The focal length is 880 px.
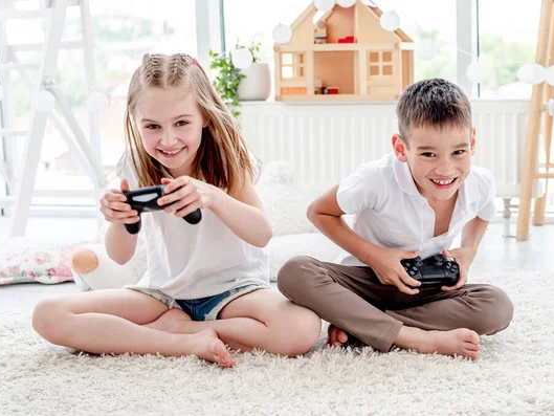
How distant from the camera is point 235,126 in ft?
5.56

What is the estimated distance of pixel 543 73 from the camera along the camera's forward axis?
275 cm

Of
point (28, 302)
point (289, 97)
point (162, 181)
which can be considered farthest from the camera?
point (289, 97)

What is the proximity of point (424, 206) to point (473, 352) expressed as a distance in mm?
286

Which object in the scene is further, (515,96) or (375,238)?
(515,96)

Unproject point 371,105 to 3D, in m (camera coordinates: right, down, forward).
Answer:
(0.34, -0.37, 3.16)

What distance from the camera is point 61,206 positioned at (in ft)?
12.3

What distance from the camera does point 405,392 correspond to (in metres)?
1.39

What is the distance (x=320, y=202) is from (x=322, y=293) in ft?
0.66

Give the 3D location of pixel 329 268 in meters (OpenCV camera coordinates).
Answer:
(0.10, 0.12, 1.68)

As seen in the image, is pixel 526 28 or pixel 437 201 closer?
pixel 437 201

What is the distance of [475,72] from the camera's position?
9.27ft

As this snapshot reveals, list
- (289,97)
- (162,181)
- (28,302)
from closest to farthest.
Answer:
(162,181) < (28,302) < (289,97)

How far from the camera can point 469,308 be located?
163cm

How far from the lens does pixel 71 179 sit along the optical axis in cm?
374

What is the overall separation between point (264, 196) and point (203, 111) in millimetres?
968

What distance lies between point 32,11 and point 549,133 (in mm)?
1745

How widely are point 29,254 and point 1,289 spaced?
141 mm

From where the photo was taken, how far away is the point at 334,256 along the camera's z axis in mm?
2344

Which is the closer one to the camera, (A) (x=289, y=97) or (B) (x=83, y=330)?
(B) (x=83, y=330)

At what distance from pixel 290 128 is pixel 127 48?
799mm

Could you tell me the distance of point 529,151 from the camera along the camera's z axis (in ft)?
9.55

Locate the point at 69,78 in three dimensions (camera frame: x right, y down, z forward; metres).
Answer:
(-0.85, -0.53, 3.61)
